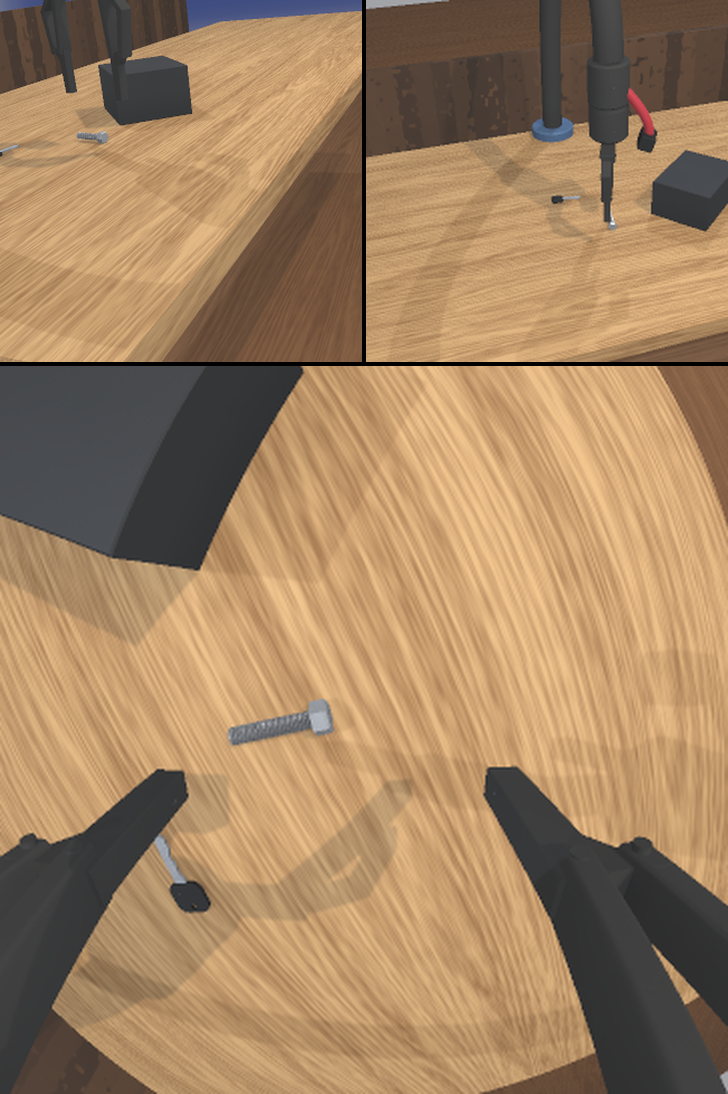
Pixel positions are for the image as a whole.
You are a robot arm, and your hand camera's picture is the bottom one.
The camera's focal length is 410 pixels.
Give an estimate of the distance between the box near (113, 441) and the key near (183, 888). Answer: 20.4cm
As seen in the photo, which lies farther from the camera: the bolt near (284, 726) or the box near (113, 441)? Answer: The bolt
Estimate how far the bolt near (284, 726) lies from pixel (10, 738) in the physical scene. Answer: 17.2cm
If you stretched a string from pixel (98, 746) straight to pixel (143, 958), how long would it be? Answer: 15.5cm
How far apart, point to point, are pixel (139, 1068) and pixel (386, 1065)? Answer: 27.9cm
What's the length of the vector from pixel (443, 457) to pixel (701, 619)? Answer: 14.5cm
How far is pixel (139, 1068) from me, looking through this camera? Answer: 28.6cm
